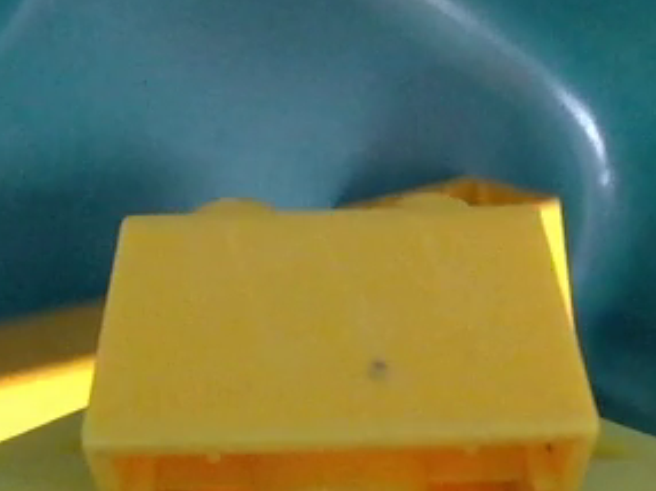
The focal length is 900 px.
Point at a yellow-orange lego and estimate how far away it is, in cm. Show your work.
Position in the image: (342, 411)
Edges: (86, 438), (592, 438)
Size in the image = 592 - 86 = 506 px
Real size ≈ 3.3 cm
Distance from the camera = focal length · real size / size in the image = 900 · 3.3 / 506 = 5.9 cm
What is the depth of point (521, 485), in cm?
6.6
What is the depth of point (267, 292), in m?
0.07
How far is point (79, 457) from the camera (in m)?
0.07
